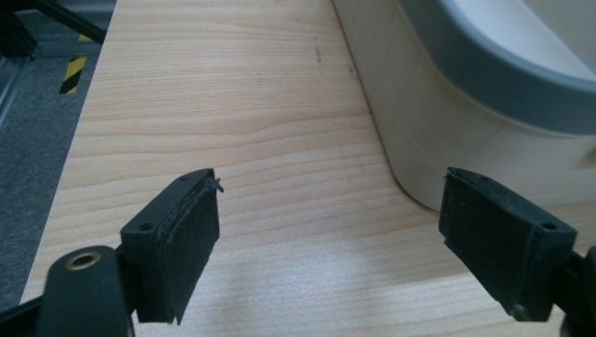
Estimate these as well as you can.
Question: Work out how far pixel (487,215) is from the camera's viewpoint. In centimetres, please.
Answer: ~7.9 centimetres

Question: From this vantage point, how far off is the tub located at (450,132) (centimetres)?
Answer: ~11.2 centimetres

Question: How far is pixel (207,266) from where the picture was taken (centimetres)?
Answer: ~13.5 centimetres

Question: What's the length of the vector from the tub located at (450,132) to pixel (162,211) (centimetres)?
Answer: ~9.9 centimetres

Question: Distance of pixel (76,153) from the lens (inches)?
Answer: ~6.5 inches

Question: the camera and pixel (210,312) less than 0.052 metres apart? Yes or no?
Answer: No

